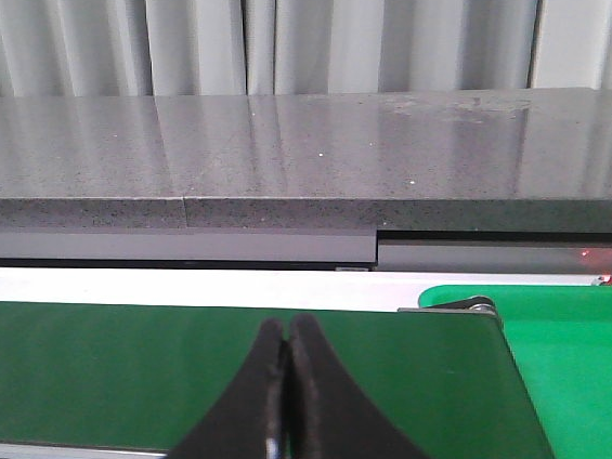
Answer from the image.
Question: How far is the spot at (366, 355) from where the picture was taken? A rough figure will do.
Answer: About 15 inches

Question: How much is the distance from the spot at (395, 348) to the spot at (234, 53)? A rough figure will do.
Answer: About 35 inches

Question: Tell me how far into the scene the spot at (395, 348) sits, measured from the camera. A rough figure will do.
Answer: About 15 inches

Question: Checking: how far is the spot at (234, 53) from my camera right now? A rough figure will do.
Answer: About 44 inches

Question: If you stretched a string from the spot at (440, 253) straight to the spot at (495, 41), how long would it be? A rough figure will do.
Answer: About 27 inches

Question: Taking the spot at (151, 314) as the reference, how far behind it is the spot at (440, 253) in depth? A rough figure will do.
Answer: About 8 inches

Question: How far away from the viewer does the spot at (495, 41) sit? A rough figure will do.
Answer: About 44 inches

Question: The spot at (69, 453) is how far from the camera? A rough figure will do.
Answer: About 12 inches

